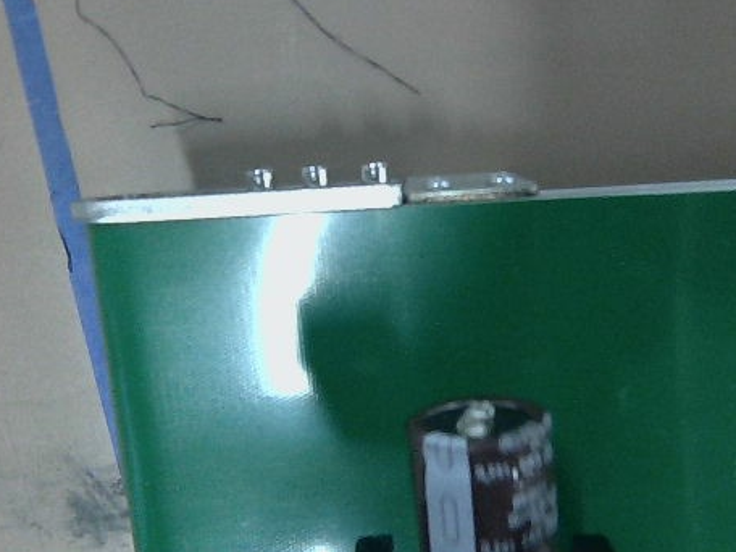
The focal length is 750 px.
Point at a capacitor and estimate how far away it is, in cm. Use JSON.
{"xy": [480, 451], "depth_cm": 15.4}
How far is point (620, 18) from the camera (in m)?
0.24
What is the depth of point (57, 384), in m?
0.27
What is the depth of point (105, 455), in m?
0.27
